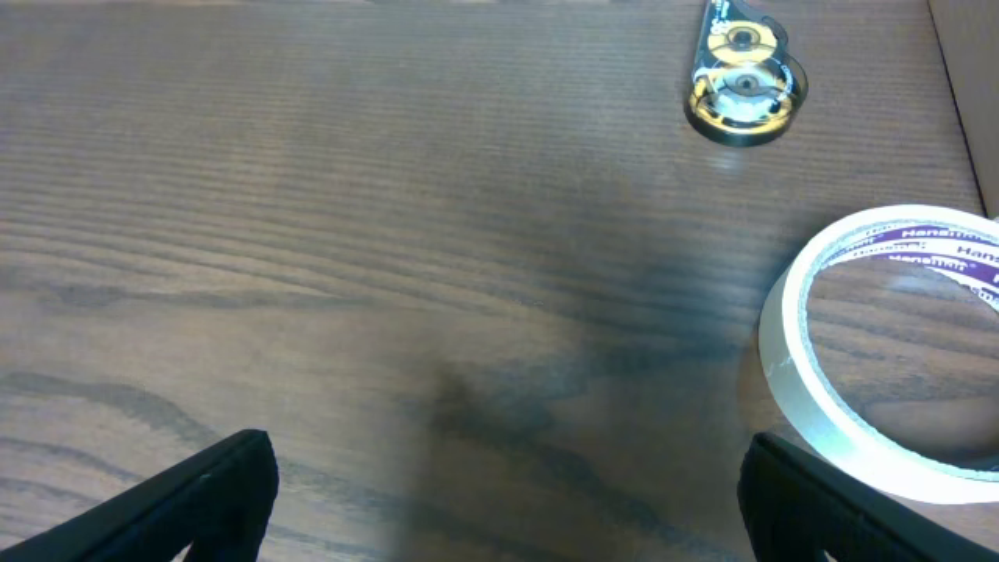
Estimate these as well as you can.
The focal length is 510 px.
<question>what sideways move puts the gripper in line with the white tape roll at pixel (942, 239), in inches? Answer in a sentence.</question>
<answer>The left/right gap between the gripper fingers and the white tape roll at pixel (942, 239) measures 5.8 in to the right.</answer>
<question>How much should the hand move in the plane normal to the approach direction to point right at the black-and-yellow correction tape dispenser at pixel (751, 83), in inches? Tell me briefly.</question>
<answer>Shift 4.1 in to the right and 2.1 in up.</answer>
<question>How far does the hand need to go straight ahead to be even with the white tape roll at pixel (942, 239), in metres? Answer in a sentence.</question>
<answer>Along the gripper's pointing direction, the white tape roll at pixel (942, 239) lies ahead of the fingertips by 0.086 m.</answer>
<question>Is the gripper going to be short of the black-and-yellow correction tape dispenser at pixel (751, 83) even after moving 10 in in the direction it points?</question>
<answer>no</answer>
